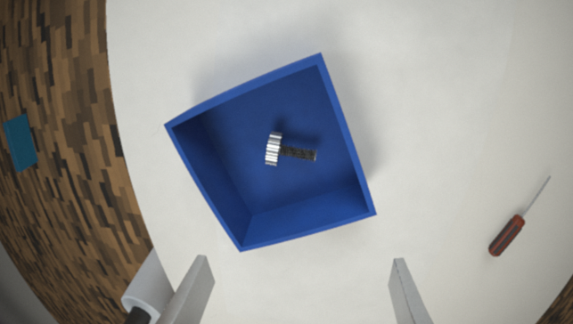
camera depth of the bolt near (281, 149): 22.9 cm.
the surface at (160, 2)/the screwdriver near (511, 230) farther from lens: The screwdriver near (511, 230).
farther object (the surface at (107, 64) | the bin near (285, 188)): The surface at (107, 64).
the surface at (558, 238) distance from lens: 26.7 cm.
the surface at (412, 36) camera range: 19.5 cm.
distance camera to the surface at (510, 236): 24.8 cm.
